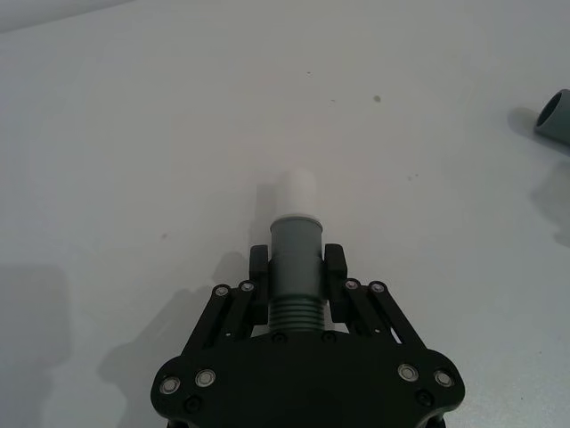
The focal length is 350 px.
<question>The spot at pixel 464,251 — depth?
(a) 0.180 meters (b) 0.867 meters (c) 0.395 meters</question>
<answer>(a) 0.180 meters</answer>
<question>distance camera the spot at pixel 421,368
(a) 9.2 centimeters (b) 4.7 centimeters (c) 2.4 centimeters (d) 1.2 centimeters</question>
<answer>(a) 9.2 centimeters</answer>
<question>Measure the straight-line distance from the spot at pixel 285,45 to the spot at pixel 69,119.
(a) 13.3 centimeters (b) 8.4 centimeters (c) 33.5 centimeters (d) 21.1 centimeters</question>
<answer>(a) 13.3 centimeters</answer>
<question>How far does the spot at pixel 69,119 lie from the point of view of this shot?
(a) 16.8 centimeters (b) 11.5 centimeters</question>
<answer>(a) 16.8 centimeters</answer>
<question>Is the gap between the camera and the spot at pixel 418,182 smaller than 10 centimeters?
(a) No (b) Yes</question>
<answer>(a) No</answer>
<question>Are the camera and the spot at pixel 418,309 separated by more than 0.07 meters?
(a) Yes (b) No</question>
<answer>(a) Yes</answer>
